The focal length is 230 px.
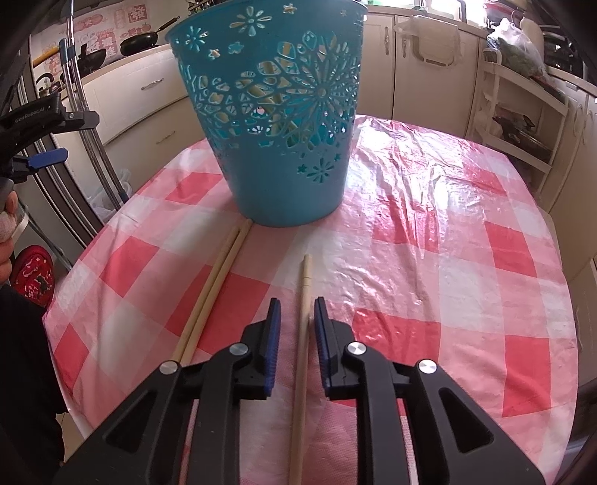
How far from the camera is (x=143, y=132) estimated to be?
0.867 meters

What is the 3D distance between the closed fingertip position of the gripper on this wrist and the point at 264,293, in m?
0.028

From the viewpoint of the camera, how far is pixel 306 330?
123mm

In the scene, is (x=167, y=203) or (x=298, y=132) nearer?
(x=298, y=132)

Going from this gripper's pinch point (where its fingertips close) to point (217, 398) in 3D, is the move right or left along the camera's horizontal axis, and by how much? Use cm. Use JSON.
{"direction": "left", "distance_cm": 2.5}

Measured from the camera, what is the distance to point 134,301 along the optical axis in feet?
0.464

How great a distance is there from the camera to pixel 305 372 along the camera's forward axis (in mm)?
107

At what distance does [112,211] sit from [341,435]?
0.821 meters

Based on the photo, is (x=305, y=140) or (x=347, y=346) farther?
(x=305, y=140)

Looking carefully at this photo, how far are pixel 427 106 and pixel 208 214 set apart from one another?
1.046 metres

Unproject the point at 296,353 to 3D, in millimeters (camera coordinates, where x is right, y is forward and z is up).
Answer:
(-1, 115, -56)

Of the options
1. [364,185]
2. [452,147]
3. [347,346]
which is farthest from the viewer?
[452,147]

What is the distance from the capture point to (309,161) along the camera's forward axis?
137mm

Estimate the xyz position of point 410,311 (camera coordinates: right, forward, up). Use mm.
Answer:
(67, 123, -37)

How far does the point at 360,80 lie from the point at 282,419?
115.3cm

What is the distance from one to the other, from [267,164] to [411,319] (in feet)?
0.418

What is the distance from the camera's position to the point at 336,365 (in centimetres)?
7.4

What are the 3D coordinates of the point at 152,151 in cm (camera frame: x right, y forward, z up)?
(-78.5, 97.1, 53.2)

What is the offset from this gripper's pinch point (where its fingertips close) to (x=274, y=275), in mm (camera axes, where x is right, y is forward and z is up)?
(-17, 21, 20)

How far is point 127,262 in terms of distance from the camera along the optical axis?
168 mm

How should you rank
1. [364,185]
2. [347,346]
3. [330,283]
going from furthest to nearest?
[364,185] > [330,283] > [347,346]

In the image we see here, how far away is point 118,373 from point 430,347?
198mm

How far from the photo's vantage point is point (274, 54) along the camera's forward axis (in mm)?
79

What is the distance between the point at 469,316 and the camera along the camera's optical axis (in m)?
0.112

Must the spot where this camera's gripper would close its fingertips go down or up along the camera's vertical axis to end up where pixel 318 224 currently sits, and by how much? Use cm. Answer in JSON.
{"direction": "up", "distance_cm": 5.6}

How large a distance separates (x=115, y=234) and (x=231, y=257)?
16.0cm

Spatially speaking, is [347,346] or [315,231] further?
[315,231]
